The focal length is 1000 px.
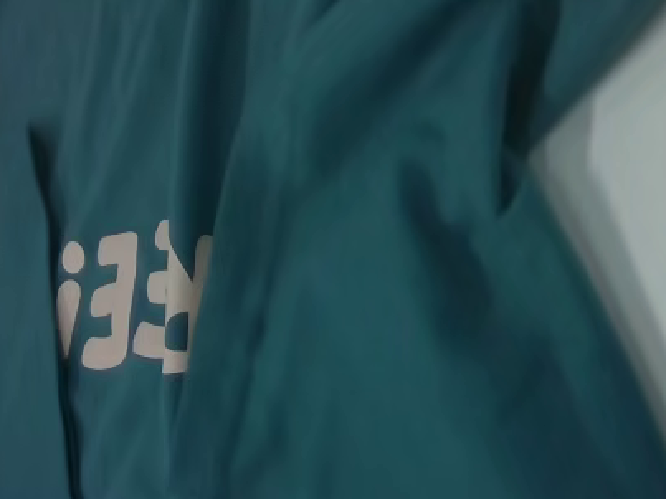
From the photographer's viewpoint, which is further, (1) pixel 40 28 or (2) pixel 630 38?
(1) pixel 40 28

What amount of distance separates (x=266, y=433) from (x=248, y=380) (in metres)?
0.019

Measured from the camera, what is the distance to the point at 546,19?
26.0 centimetres

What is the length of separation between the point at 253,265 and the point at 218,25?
105 mm

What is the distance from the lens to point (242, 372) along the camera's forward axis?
31.3cm

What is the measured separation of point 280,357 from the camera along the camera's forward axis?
306mm

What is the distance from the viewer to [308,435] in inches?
11.48

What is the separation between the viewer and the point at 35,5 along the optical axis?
20.01 inches

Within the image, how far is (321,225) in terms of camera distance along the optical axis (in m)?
0.305

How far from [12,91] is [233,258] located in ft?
0.783

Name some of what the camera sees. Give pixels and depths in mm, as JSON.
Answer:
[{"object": "shirt", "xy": [342, 402], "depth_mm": 284}]

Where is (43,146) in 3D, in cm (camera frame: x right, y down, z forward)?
(-13.0, -4.6, 46.7)

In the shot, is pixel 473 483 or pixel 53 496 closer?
pixel 473 483

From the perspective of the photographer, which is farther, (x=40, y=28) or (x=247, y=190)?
(x=40, y=28)

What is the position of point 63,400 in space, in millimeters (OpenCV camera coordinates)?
(-109, 61, 410)

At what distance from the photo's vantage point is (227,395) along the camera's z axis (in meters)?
0.312

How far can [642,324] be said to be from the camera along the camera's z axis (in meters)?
0.233

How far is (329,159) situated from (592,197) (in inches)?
3.33
